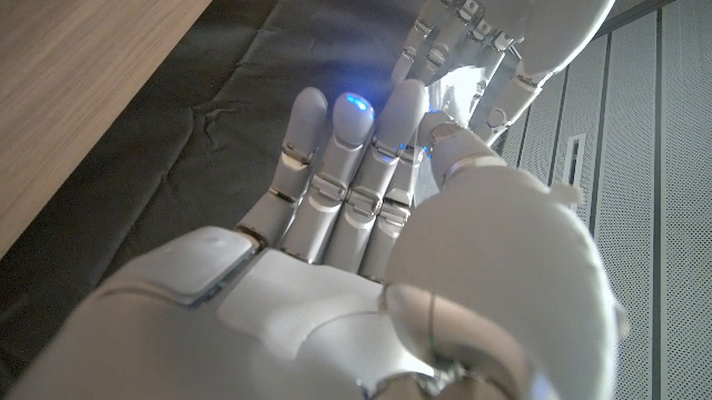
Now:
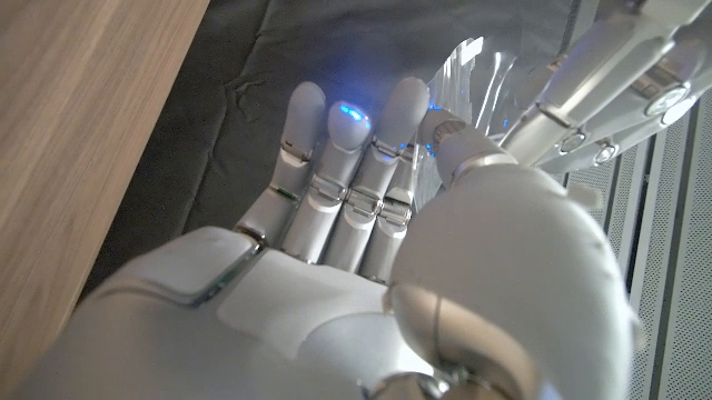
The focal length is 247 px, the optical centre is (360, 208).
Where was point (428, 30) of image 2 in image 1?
hidden
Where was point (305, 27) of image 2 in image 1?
[287, 67]
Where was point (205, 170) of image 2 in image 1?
[154, 193]
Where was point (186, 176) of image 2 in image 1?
[129, 197]
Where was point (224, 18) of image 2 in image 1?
[204, 42]
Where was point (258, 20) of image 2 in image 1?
[240, 52]
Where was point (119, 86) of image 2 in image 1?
[68, 93]
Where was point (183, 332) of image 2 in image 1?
on the gripper
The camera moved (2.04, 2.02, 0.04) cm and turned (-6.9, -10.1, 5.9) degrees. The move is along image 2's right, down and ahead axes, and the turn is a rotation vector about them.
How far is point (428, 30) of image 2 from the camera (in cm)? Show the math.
Match in image 1: hidden, so can't triangulate
Depth ≈ 58.6 cm
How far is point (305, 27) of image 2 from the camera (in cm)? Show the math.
Match in image 1: (287, 67)
Lens distortion: small, but non-square pixels can throw off triangulation
Depth ≈ 51.1 cm
